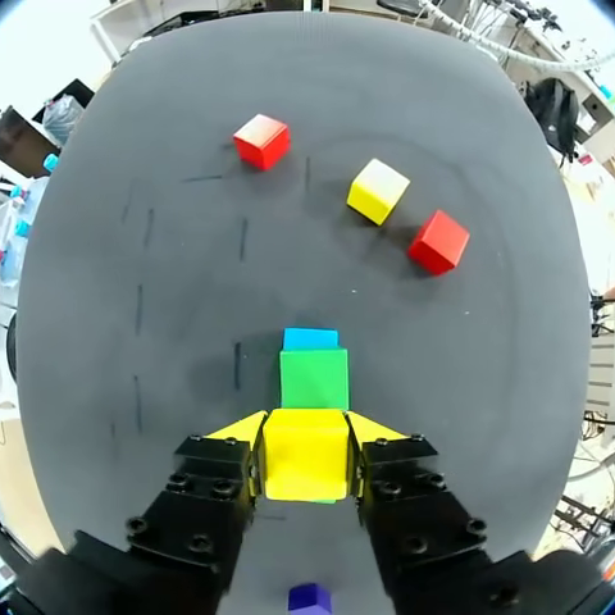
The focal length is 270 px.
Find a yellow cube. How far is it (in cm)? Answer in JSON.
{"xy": [304, 451], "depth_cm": 8.7}
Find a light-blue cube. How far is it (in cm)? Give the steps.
Position in the image: (310, 338)
Edges: (283, 339), (338, 339)
Size in the image = 338 − 283 = 55 px
True size ≈ 3.1 cm
Distance from the camera = focal length × true size / size in the image = 270 × 3.1 / 55 = 15.2 cm
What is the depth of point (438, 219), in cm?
15.8
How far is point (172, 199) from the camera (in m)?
0.192
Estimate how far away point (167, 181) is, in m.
0.194
